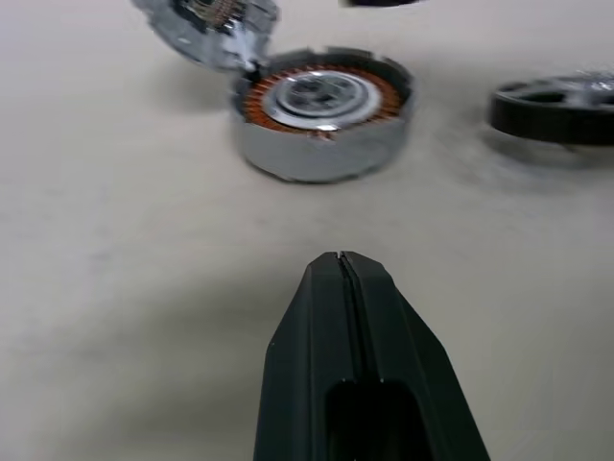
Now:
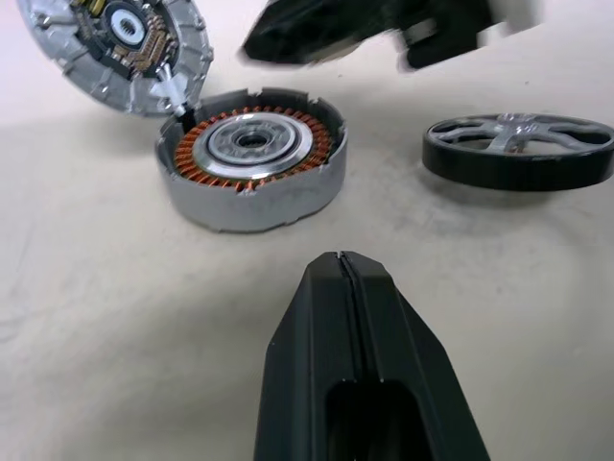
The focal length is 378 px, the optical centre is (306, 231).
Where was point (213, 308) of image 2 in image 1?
[284, 249]
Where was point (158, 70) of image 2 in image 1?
[229, 26]
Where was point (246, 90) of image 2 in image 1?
[311, 49]
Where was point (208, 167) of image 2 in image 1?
[276, 118]
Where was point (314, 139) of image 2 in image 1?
[380, 96]
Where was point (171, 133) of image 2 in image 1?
[240, 87]
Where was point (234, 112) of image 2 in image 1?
[300, 69]
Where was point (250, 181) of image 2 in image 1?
[319, 132]
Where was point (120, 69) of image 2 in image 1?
[196, 23]
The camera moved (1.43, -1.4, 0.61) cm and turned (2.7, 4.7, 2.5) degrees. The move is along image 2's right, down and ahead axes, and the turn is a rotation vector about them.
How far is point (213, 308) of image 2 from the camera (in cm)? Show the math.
In image 1: (284, 249)
Lens distortion: small
Corrected for the turn = (284, 249) rotated by (-2.7, -4.7, -2.5) degrees = (254, 269)
Shift in x = 254 - 213 = 41 px
Pixels from centre = 254 - 306 = -52 px
Depth = (focal length * move right - pixels from centre * move ahead) / shift = (378 * 1.43 - (-52) * 0.61) / 41 = (540.54 - (-31.72)) / 41 = 572.26 / 41 = 14.0 cm
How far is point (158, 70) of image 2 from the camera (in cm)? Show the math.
In image 1: (229, 26)
Lens distortion: small
Corrected for the turn = (229, 26) rotated by (-2.7, -4.7, -2.5) degrees = (190, 49)
Shift in x = 190 - 158 = 32 px
Pixels from centre = 190 - 306 = -116 px
Depth = (focal length * move right - pixels from centre * move ahead) / shift = (378 * 1.43 - (-116) * 0.61) / 32 = (540.54 - (-70.76)) / 32 = 611.3 / 32 = 19.1 cm
